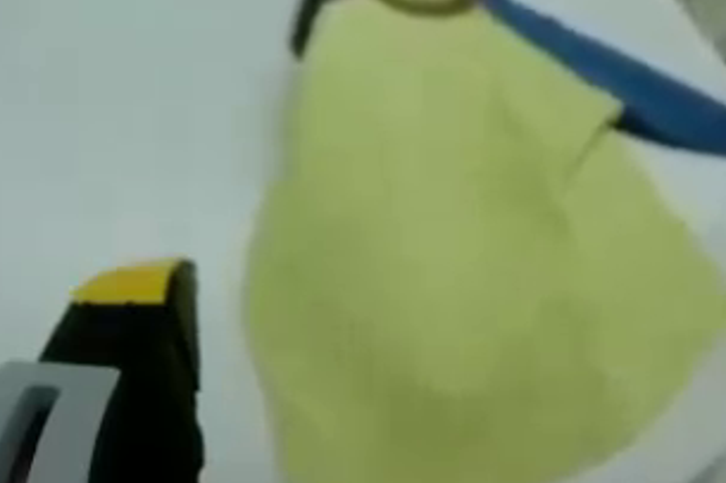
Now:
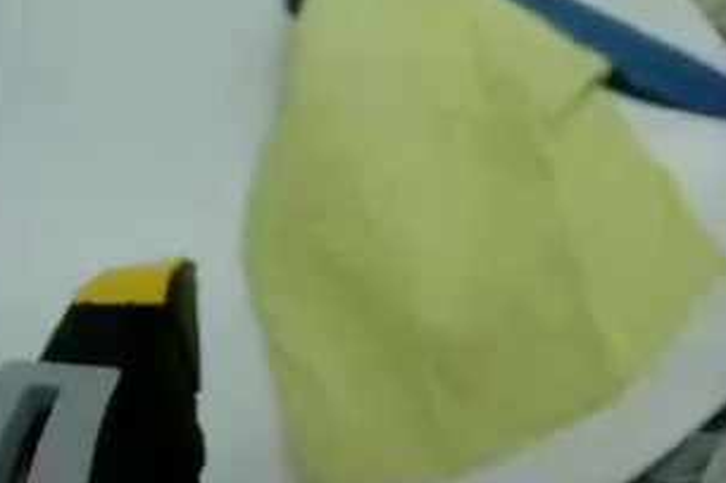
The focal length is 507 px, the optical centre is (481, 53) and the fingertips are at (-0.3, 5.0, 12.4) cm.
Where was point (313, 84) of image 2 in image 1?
[318, 127]
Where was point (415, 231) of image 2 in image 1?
[421, 280]
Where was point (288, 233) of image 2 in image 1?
[289, 283]
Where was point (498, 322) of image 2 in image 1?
[503, 369]
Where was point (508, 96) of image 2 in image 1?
[518, 139]
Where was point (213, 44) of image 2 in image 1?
[215, 82]
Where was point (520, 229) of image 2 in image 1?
[529, 278]
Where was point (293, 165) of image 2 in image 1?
[297, 209]
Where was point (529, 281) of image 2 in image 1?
[537, 328]
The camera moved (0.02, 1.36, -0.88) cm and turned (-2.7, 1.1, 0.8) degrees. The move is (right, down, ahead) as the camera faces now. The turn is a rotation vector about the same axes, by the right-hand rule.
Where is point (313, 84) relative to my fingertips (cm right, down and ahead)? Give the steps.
Same point in image 1: (318, 127)
Lens distortion: too large to triangulate
Depth by eye ≈ 30.5 cm
Right of the camera ≈ -10.5 cm
Down from the camera ≈ 2.0 cm
Offset = (right, down, depth) - fingertips = (-10.5, 2.0, 30.5) - (-0.3, 5.0, 12.4) = (-10.2, -3.0, 18.1) cm
Between the fingers? no
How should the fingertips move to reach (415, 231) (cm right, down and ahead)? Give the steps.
Same point in image 1: (421, 280)
Lens distortion: too large to triangulate
Depth by eye ≈ 26.9 cm
Right of the camera ≈ -3.7 cm
Down from the camera ≈ 10.0 cm
Offset = (right, down, depth) - fingertips = (-3.7, 10.0, 26.9) - (-0.3, 5.0, 12.4) = (-3.4, 5.0, 14.5) cm
Between the fingers? no
